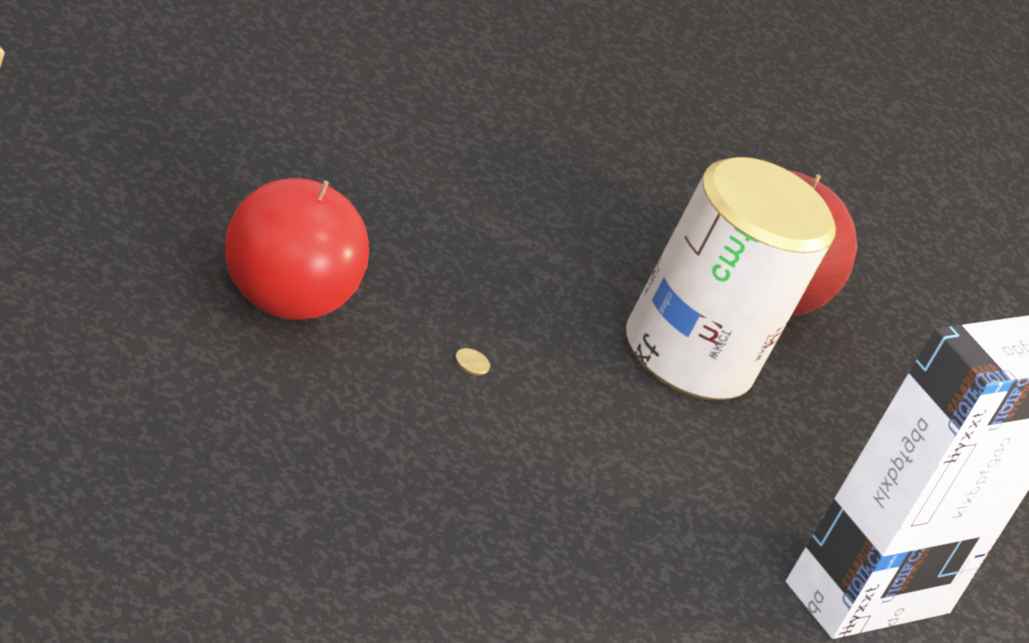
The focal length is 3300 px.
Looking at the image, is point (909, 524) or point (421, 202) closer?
point (909, 524)

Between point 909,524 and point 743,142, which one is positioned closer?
point 909,524

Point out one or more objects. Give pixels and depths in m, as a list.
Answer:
- can (730, 278): 1.672 m
- box (926, 485): 1.547 m

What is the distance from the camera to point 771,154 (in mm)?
1944

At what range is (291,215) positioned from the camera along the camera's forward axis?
159.8 centimetres

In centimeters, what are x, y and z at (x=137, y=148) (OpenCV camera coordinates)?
(-19.5, -8.9, 170.1)

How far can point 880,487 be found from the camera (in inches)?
61.79

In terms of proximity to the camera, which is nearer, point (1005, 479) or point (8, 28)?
point (1005, 479)

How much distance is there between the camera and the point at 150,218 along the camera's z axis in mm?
1658

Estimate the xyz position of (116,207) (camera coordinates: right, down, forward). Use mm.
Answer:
(-199, -57, 1654)

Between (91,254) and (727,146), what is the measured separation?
46.4cm

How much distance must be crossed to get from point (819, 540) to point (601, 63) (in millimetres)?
443

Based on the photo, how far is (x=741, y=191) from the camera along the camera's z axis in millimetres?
1678

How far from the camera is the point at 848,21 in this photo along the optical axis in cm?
211.3

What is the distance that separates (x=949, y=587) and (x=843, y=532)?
0.078m

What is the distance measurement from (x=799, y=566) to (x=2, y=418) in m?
0.399

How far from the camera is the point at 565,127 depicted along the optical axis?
1879mm

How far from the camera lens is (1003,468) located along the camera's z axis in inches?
62.16
